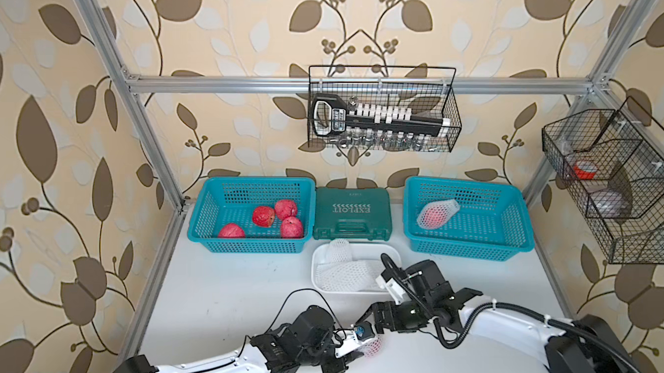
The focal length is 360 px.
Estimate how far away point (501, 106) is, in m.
0.998
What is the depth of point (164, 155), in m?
1.130
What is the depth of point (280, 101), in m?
0.986
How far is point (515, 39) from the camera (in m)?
0.860
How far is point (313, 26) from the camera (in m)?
0.847
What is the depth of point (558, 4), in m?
0.812
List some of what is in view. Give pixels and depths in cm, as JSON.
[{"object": "red object in wire basket", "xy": [585, 170], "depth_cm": 82.3}, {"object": "green plastic tool case", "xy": [340, 213], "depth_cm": 114.0}, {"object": "black white tool in basket", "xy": [360, 123], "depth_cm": 85.9}]
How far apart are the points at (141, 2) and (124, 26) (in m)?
0.078
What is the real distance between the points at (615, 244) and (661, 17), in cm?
52.2
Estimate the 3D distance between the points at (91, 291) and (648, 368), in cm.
125.3
